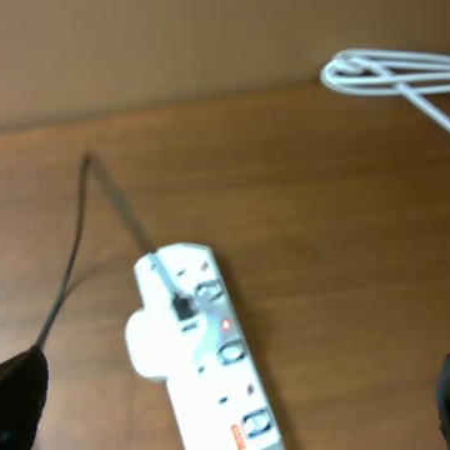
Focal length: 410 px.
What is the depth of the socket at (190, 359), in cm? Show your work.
Physical size ≈ 8.0 cm
Opposite edges: (146, 377), (245, 339)
Size in pixels = √((245 − 146)² + (377 − 339)²) = 106 px
Distance = focal length × physical size / size in pixels = 410 × 8.0 / 106 = 30.9 cm
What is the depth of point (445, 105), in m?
0.453
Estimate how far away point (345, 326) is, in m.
0.342
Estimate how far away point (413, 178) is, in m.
0.410
